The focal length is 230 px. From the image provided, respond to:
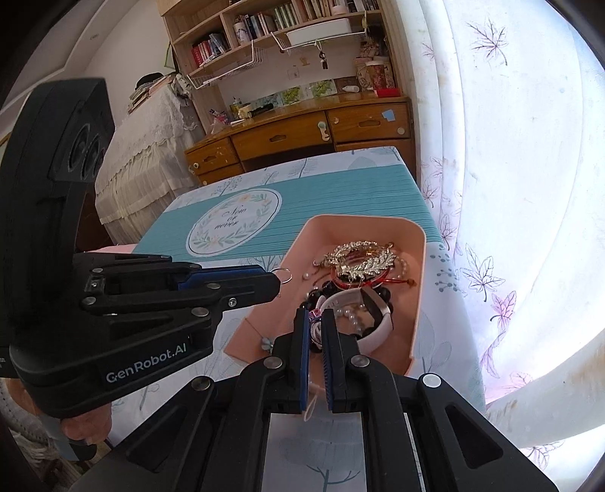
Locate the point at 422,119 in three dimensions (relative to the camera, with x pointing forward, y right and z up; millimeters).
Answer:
(517, 314, 400)

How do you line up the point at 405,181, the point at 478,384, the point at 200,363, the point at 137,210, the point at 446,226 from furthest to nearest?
the point at 137,210
the point at 446,226
the point at 405,181
the point at 200,363
the point at 478,384

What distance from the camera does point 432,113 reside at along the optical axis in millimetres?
467

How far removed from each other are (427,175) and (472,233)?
1.297 ft

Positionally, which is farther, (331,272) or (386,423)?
(331,272)

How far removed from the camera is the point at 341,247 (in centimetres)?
25.1

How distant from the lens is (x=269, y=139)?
975 mm

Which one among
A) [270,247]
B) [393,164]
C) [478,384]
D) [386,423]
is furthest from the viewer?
[393,164]

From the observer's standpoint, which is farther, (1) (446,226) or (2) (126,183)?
(2) (126,183)

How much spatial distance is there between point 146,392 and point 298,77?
162.8 cm

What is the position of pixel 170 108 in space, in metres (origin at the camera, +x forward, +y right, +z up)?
(1.000, -0.876, 0.940)

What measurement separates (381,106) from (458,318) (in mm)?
892

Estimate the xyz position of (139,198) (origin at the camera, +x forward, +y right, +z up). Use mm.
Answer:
(1295, -1253, 445)

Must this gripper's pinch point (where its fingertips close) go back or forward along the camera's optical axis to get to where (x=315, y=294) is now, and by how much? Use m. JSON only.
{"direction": "forward", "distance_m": 0.093}

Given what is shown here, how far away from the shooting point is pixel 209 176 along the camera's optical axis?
3.911 ft

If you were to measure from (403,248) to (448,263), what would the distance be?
2.12 inches

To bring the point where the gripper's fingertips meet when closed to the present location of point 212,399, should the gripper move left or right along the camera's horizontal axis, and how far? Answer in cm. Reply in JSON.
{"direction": "left", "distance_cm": 3.3}

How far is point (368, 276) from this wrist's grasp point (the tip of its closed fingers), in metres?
0.091

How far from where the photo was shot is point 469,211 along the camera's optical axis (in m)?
0.309

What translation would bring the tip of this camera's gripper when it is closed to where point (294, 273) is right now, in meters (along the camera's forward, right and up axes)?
(0.110, -0.019, 0.022)

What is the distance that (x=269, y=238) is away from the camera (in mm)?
338

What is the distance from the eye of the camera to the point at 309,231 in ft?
0.845

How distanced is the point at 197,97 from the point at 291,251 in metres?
1.517

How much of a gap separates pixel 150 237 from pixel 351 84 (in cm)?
135.7

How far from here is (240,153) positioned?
3.463 feet

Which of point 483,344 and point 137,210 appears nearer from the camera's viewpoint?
point 483,344

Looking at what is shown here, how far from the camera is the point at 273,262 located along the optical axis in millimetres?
298
